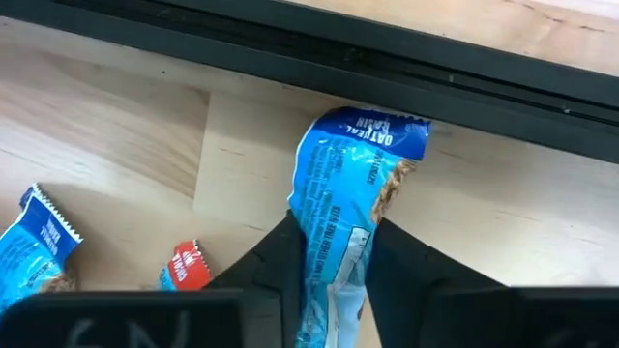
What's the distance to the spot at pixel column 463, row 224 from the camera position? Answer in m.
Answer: 0.101 m
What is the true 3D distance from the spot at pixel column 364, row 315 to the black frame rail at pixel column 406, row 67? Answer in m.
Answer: 0.087 m
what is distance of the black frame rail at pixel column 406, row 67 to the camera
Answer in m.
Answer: 0.079 m
